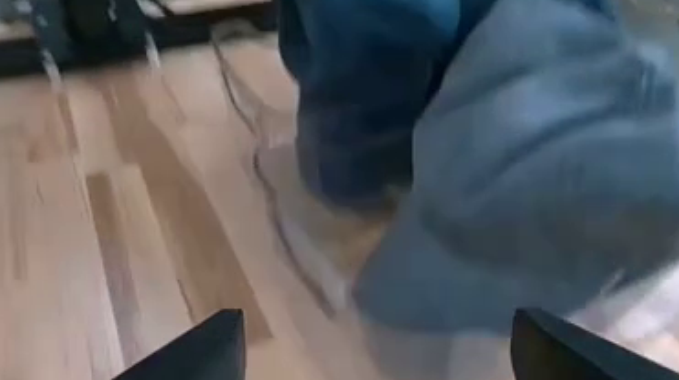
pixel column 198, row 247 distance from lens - 16.8 inches
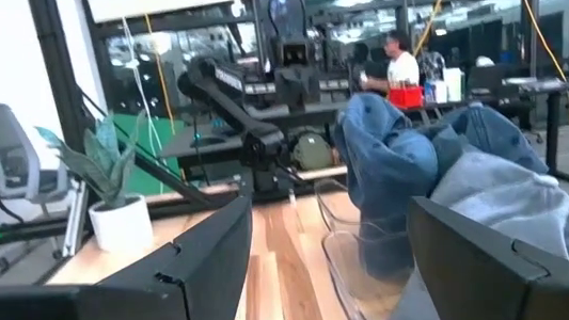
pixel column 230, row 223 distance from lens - 3.4 inches
